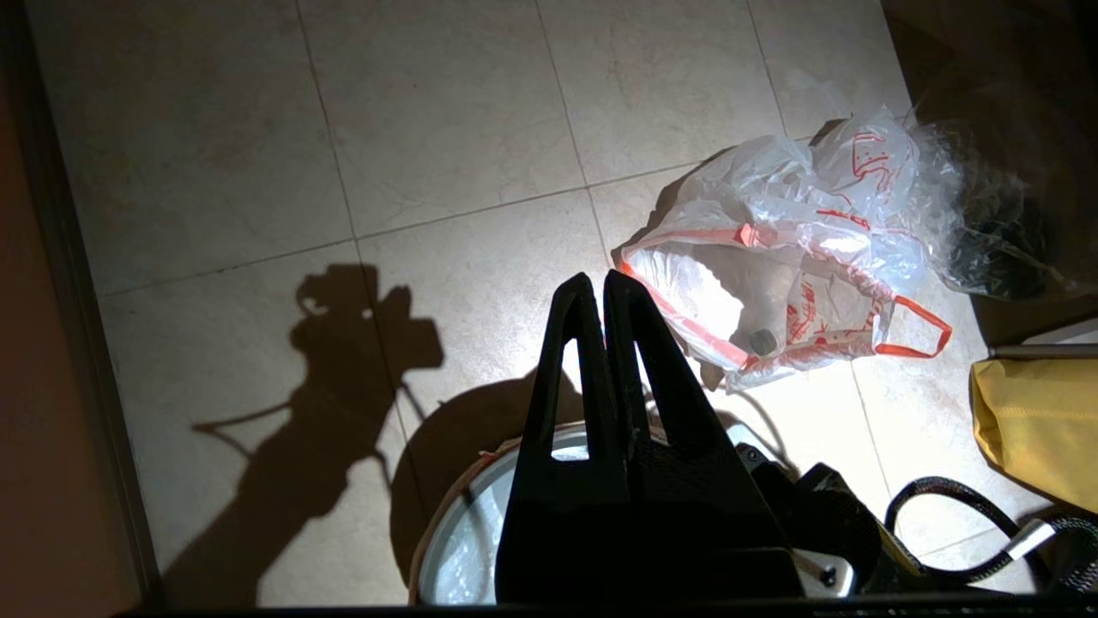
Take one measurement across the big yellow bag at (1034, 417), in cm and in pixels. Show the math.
Real size ≈ 15.4 cm
Endpoints: (1034, 360), (1034, 487)
Size in pixels = 487 − 360 = 127 px
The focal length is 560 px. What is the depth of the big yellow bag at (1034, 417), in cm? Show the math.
Distance from the camera = focal length × real size ÷ size in pixels = 560 × 15.4 ÷ 127 = 67.9 cm
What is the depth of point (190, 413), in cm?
66.4
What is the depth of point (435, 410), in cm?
68.8
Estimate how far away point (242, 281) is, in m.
0.68
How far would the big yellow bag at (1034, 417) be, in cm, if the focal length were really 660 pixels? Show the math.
Distance from the camera = focal length × real size ÷ size in pixels = 660 × 15.4 ÷ 127 = 80.0 cm
